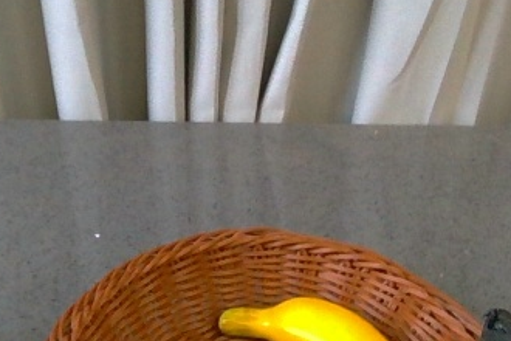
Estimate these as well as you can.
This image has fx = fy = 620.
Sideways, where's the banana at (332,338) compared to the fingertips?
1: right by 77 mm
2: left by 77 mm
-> 1
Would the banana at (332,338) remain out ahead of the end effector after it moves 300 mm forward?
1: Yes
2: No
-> 2
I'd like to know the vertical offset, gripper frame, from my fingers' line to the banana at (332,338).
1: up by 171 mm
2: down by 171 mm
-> 2
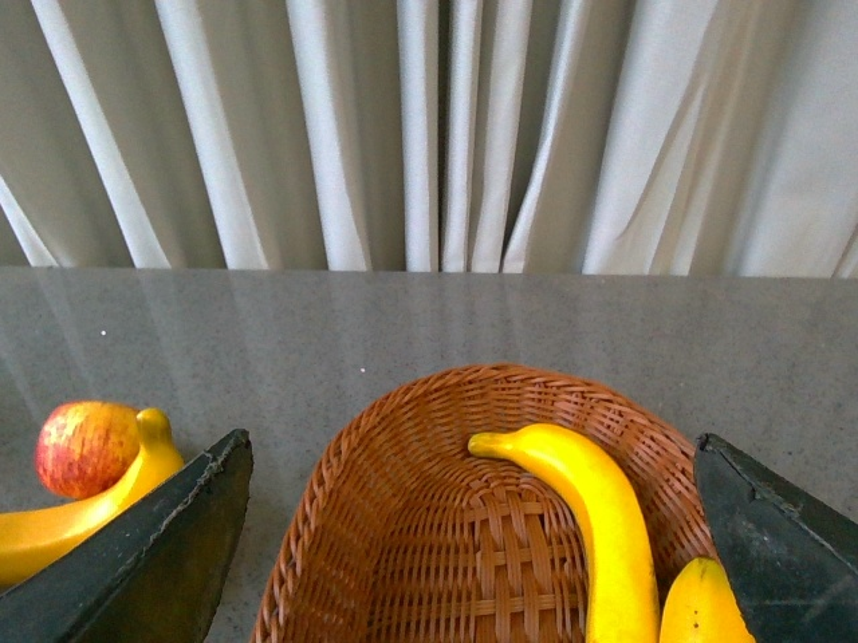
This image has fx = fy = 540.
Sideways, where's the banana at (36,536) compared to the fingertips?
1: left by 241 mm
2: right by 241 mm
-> 1
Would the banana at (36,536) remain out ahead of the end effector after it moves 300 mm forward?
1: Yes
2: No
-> 2
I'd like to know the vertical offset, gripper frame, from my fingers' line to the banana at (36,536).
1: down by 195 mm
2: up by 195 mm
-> 1
